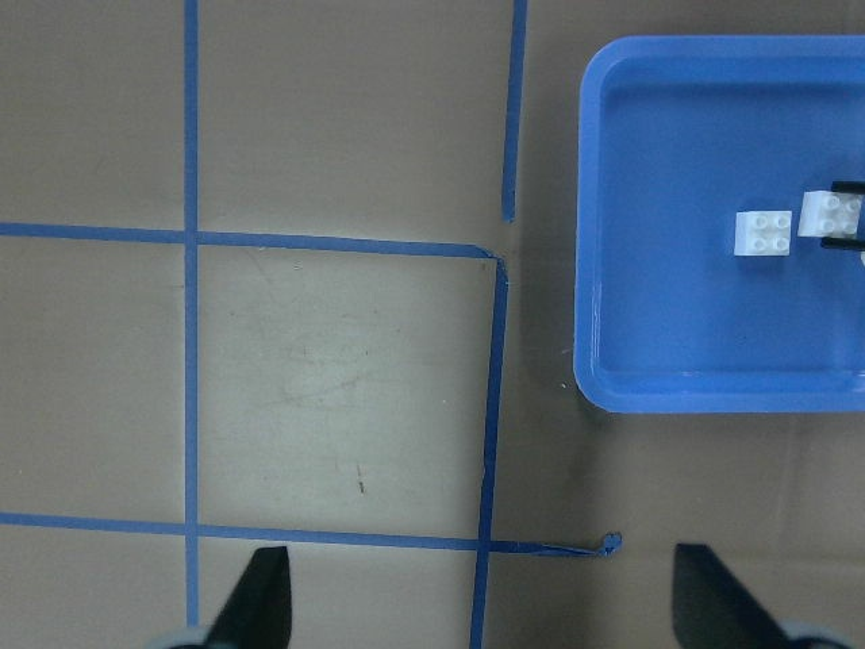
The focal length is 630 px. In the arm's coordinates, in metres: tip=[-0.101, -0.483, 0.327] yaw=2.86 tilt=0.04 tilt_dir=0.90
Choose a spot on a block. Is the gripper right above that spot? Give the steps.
Block: pixel (761, 230)
Going straight down, the gripper lands at: (458, 339)
Error right in the image ≈ 0.219 m
Error up in the image ≈ 0.082 m
Image right, in the arm's axes = (cos(yaw), sin(yaw)) = (cos(2.86), sin(2.86)) = (-0.961, 0.278)
Image up, in the arm's axes = (-sin(yaw), cos(yaw)) = (-0.278, -0.961)
Move = error right × image right + error up × image up = 0.219 × (-0.961, 0.278) + 0.082 × (-0.278, -0.961) = (-0.233, -0.018) m
New position = tip + move = (-0.101, -0.483) + (-0.233, -0.018) = (-0.334, -0.501) m
Length of the move = √((-0.233)² + (-0.018)²) = 0.234 m
Lined up (within 0.02 m)? 0.234 ≥ 0.02, so no
